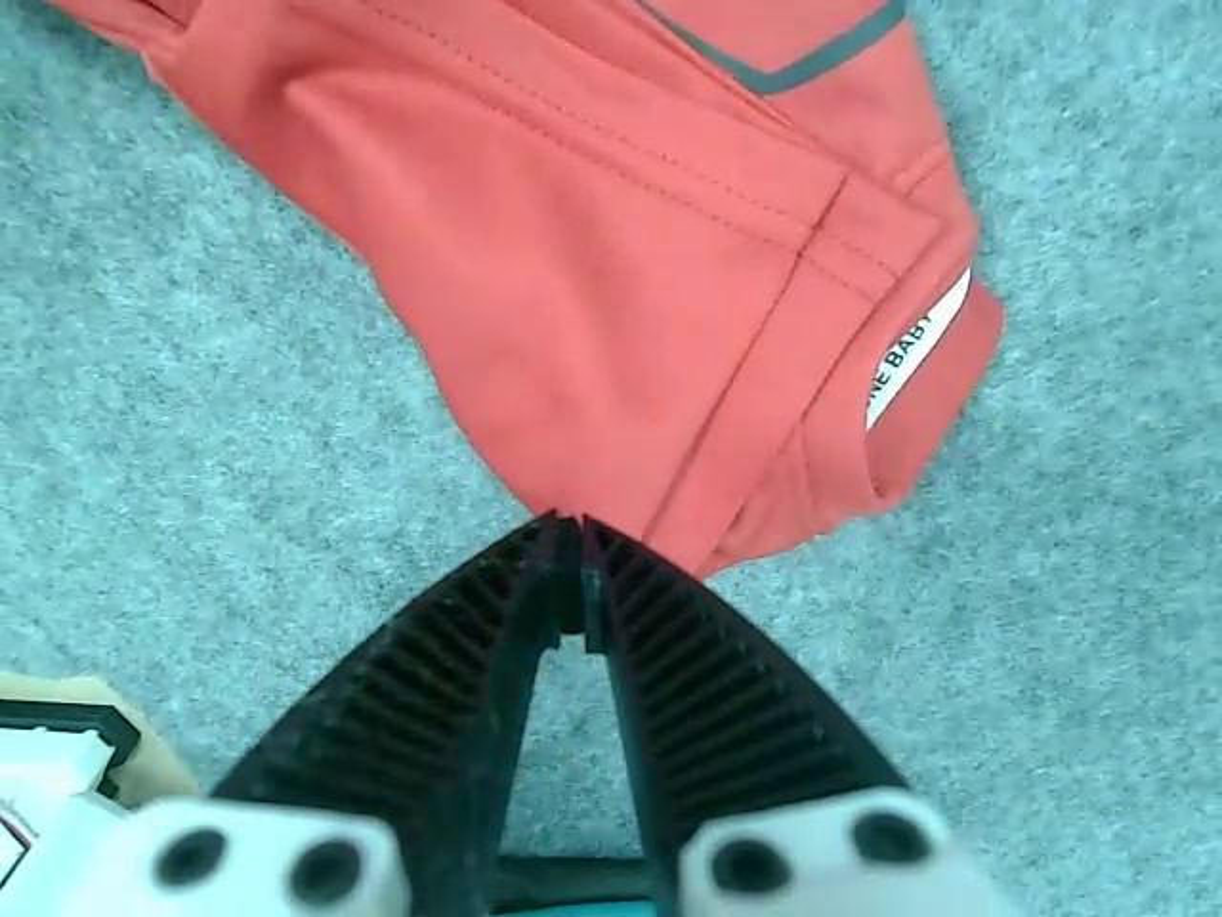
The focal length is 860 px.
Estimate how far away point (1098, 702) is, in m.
0.244
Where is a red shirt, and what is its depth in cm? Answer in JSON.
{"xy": [631, 251], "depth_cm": 18.2}
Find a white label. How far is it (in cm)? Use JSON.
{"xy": [915, 346], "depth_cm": 18.8}
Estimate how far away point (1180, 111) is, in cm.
17.3
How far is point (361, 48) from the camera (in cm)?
16.8
